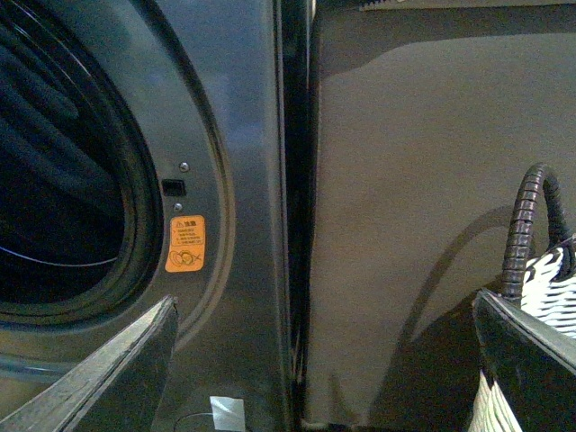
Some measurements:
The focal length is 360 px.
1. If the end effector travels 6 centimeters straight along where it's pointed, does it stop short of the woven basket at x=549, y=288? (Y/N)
Y
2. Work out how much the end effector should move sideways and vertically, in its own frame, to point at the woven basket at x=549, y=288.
Move 197 millimeters to the right and 117 millimeters down.
